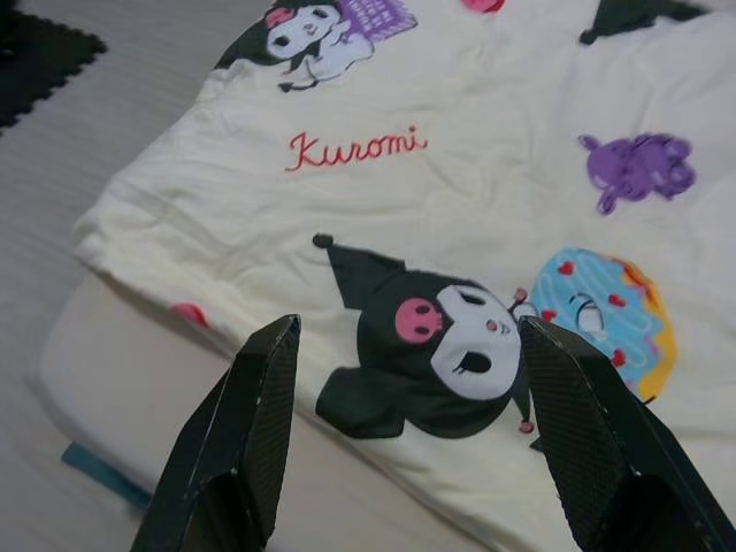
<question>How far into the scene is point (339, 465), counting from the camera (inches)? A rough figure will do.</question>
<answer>14 inches</answer>
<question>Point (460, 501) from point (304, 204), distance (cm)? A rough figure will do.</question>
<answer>29 centimetres</answer>
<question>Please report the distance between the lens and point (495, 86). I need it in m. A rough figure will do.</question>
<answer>0.52 metres</answer>
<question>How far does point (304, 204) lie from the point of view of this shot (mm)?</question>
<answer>449 millimetres</answer>
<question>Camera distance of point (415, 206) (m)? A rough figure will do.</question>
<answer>0.45 metres</answer>
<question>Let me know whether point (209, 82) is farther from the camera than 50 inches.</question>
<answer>no</answer>
